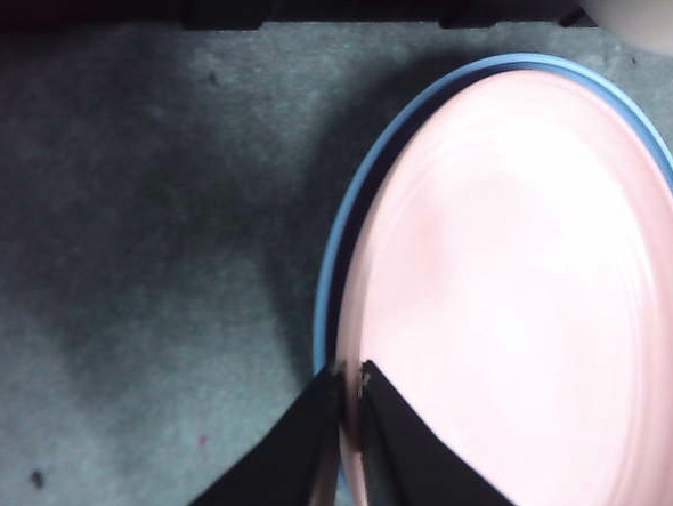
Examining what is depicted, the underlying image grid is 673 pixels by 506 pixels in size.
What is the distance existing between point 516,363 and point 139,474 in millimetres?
138

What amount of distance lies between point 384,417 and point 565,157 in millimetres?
165

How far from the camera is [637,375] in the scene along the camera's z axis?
9.31 inches

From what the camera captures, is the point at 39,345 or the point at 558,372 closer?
the point at 39,345

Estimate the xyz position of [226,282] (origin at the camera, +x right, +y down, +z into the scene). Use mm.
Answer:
(-34, 9, 163)

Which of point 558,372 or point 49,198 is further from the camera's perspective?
point 558,372

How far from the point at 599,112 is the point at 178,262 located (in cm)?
17.6

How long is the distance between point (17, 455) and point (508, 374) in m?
0.161

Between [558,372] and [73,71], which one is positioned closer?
[73,71]

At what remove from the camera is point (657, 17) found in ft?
0.501

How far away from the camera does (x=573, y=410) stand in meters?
0.218

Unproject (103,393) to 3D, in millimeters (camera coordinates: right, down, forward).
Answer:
(-65, 39, 147)

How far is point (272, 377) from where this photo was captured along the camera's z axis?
169 millimetres

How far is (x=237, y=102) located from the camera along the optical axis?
0.546 ft

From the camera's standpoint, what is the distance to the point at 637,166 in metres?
0.228

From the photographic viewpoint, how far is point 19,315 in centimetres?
13.9

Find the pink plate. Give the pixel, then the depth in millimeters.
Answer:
(524, 298), 208 millimeters

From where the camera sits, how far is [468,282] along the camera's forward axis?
0.189 meters
